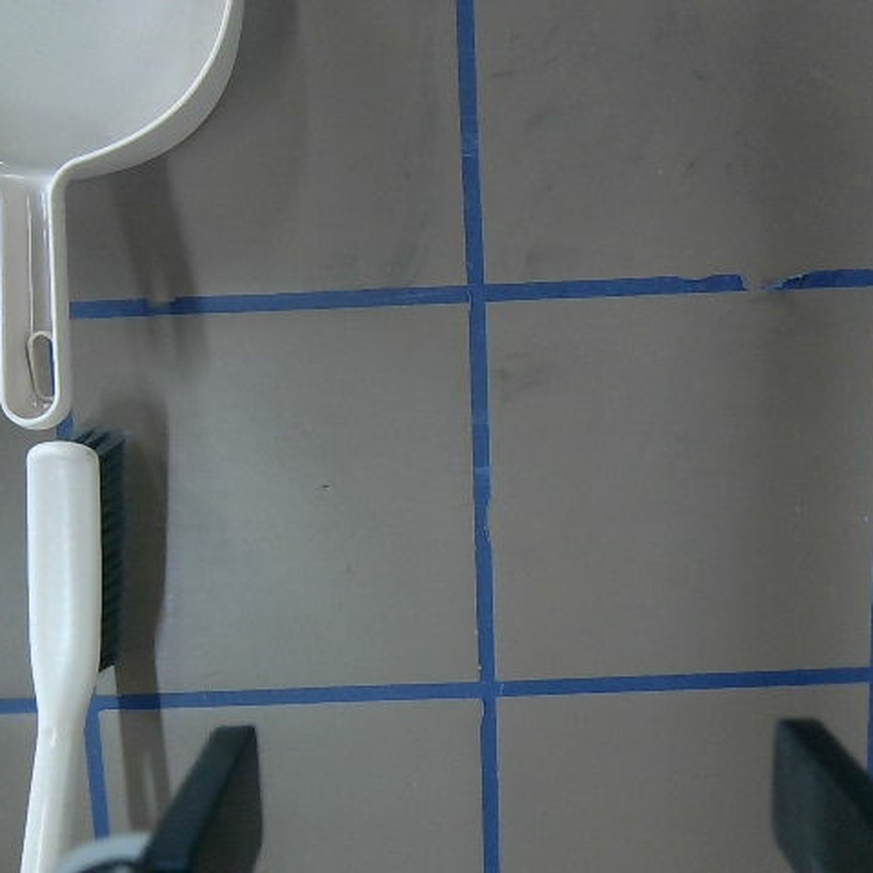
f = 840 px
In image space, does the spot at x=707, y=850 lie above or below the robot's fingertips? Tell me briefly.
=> The spot at x=707, y=850 appears below the robot's fingertips in the picture.
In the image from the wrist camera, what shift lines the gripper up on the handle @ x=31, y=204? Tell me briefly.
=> Jog 221 mm left and 149 mm up.
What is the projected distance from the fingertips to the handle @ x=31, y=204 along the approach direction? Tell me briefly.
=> Still 274 mm.
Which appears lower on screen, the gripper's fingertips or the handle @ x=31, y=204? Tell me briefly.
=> The gripper's fingertips are lower in the picture.
